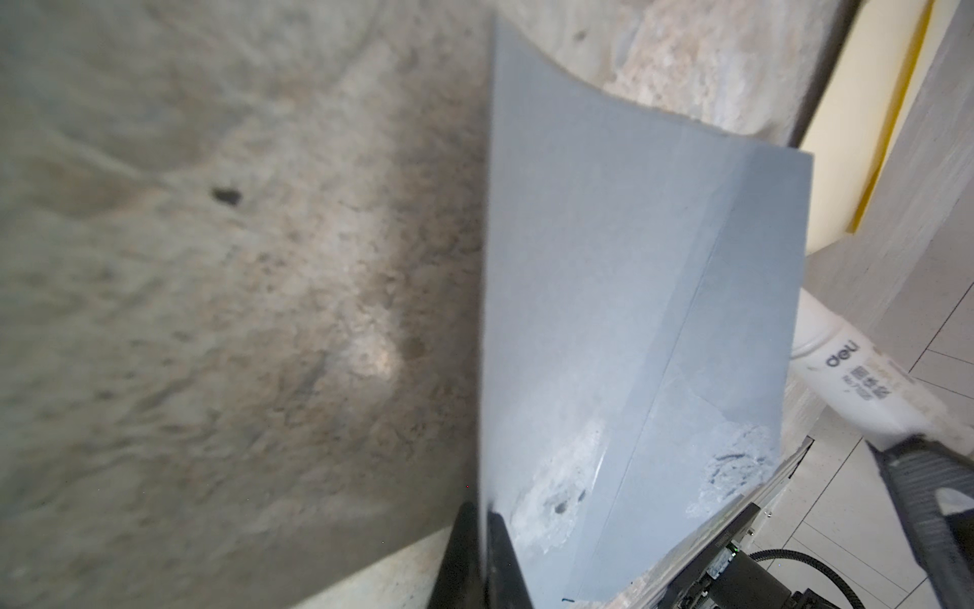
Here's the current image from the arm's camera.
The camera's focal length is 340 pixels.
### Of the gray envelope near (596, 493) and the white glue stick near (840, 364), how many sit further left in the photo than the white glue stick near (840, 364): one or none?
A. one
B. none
A

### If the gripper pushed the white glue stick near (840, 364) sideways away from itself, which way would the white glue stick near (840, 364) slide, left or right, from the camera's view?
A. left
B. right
B

